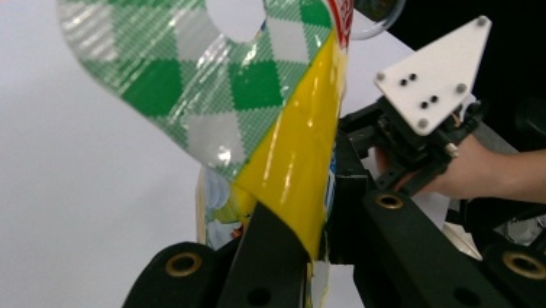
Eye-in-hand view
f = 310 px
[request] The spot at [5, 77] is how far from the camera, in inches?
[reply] About 10.8 in from the camera.
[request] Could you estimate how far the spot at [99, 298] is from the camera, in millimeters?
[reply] Approximately 224 mm.
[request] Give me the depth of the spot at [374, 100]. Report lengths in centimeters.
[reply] About 41.3 cm from the camera.
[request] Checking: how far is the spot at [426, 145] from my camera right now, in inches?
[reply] It's roughly 8.7 in from the lens.
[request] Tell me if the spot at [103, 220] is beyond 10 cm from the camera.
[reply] yes
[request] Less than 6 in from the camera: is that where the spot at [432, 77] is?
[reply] no
